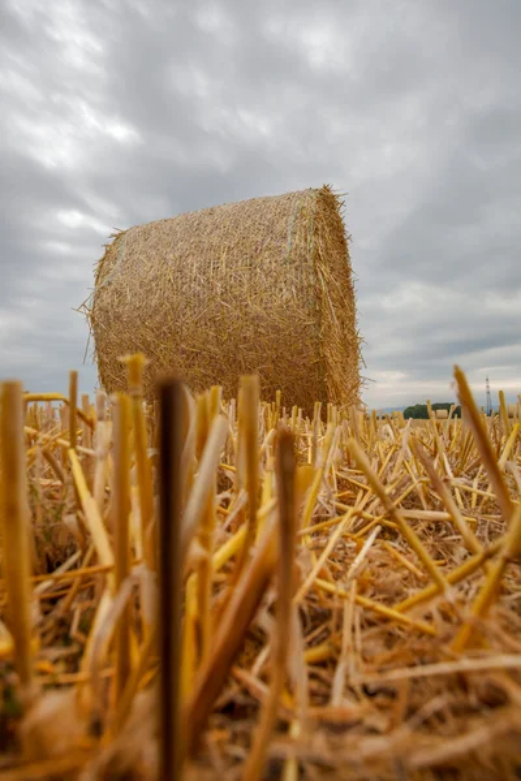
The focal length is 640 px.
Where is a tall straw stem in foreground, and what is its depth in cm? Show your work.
Location: (123, 531)
Edge pixels: (120, 393), (120, 695)
Size in pixels = 695 − 393 = 302 px
Physical size ≈ 16.0 cm
Depth = focal length × physical size / size in pixels = 640 × 16.0 / 302 = 33.9 cm
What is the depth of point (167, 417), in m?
0.283
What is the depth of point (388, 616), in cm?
38.4
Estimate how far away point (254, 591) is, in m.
0.333
